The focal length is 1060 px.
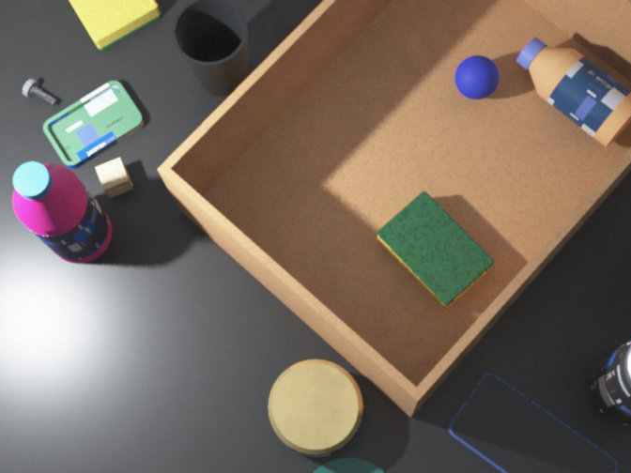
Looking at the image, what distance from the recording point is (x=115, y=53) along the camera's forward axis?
1093 millimetres

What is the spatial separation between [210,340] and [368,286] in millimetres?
158

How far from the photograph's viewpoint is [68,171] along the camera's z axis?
0.932 m

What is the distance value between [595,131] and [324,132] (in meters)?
0.259

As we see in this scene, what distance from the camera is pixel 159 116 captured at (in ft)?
3.514

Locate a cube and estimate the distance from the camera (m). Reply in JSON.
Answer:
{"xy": [115, 177], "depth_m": 1.028}

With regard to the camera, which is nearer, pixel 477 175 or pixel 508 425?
pixel 508 425

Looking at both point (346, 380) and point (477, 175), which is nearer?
point (346, 380)

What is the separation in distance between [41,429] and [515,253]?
0.475 m

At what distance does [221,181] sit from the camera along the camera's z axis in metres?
1.046

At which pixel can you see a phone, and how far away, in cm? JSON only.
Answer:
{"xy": [523, 434], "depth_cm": 96.3}

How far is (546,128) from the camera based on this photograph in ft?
3.436

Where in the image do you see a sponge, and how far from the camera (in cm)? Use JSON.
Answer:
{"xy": [435, 250], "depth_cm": 99.3}

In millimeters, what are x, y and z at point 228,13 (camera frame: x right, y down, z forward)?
(-83, -212, 1012)

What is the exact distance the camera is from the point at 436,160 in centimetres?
104.3

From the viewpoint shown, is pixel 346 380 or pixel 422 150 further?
pixel 422 150

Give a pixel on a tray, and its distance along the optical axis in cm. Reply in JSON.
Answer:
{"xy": [93, 125], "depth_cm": 106.8}

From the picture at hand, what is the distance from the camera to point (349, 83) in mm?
1069

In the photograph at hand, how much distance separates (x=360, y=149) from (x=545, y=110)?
7.31 inches

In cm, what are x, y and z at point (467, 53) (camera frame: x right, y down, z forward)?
(15.2, -18.3, 107.2)

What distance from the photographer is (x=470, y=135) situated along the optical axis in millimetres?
1048
